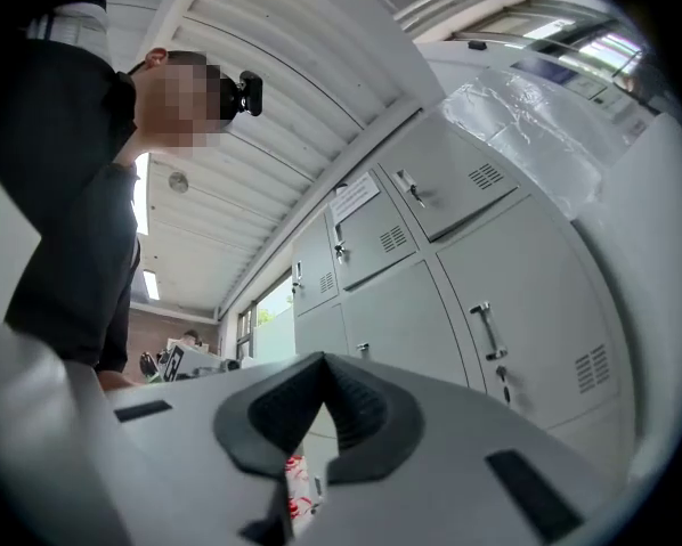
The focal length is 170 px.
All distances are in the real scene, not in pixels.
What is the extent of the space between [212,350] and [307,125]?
4805mm

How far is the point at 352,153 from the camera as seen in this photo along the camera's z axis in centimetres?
136.5

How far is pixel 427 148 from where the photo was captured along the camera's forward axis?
0.46 m

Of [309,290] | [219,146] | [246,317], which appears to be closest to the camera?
[309,290]

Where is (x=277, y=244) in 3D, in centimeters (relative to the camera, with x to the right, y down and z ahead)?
(-82.8, -37.5, 215.3)

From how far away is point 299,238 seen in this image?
90.5 cm

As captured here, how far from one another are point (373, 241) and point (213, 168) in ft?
5.81

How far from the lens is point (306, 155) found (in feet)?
4.75

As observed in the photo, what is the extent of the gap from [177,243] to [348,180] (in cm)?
245.6

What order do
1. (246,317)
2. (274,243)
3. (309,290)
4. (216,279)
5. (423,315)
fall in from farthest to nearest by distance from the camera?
1. (246,317)
2. (216,279)
3. (274,243)
4. (309,290)
5. (423,315)

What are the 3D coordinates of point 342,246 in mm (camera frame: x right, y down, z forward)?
(6, -94, 611)

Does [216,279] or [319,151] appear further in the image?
[216,279]

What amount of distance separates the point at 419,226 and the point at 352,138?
1490 mm

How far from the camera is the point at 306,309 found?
0.70m

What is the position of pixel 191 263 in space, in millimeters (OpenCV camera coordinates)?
(-2435, -145, 2243)

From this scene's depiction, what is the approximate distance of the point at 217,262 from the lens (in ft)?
7.92

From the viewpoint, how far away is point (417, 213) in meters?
0.44

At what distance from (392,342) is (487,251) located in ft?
0.99

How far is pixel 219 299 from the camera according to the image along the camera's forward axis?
11.114ft

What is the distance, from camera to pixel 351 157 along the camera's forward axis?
139.1cm

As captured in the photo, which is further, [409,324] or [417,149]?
[417,149]

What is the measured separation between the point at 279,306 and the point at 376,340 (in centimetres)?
230.3

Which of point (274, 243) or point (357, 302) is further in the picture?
point (274, 243)
